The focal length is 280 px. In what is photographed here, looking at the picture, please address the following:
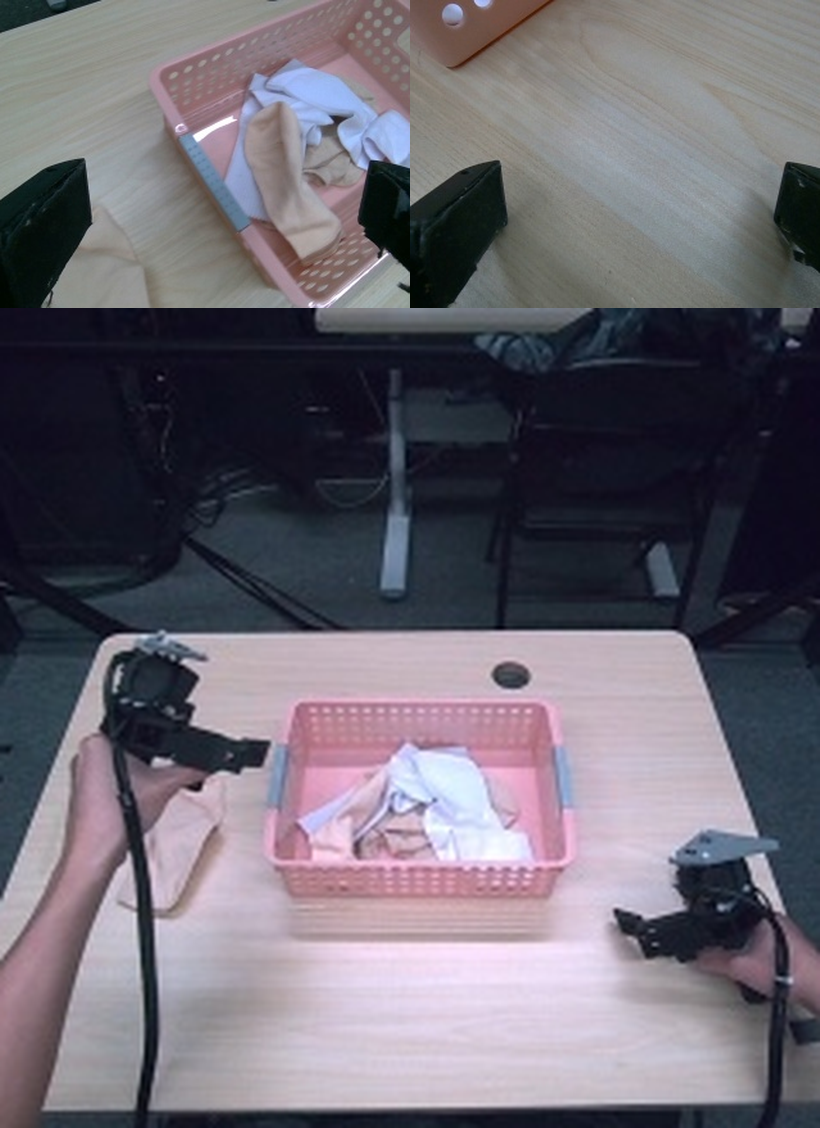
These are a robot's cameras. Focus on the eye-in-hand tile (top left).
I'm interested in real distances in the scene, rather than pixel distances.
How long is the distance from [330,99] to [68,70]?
298mm

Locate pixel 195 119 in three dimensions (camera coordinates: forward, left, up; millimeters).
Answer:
(306, 11, 37)

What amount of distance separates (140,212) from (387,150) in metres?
0.260

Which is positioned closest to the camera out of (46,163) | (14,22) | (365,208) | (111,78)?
(365,208)

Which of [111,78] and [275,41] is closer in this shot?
[275,41]

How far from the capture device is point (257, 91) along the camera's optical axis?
0.309 meters

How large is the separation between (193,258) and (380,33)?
0.330 meters

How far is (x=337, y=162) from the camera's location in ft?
0.933

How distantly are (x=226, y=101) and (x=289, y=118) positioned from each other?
87 millimetres

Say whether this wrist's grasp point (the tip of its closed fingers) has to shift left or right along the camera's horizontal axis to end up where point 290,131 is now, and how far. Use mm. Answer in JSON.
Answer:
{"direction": "right", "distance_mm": 68}

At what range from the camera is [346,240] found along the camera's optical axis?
247 millimetres

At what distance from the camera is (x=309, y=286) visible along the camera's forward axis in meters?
0.195

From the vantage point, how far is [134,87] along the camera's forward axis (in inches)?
12.49

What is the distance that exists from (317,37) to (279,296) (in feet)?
0.955

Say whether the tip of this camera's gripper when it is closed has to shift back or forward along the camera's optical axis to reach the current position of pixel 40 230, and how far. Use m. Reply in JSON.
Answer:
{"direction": "back", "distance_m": 0.047}

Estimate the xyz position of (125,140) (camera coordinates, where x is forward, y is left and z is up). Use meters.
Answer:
(0.290, 0.084, 0.014)

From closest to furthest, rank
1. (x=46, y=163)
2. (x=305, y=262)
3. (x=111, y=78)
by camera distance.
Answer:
(x=305, y=262), (x=46, y=163), (x=111, y=78)

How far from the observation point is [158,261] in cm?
24.7

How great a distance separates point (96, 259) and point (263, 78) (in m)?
0.255

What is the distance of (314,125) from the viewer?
269mm

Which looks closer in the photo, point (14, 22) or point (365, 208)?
point (365, 208)

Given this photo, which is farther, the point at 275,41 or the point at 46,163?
the point at 275,41

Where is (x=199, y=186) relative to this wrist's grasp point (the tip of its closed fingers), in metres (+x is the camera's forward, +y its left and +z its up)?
(0.167, 0.014, -0.026)

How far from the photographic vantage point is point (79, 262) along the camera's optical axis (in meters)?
0.238

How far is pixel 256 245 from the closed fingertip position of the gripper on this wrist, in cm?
8.9

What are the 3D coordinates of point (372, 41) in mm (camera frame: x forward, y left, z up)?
(340, -204, 137)

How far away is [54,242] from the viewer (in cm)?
7.1
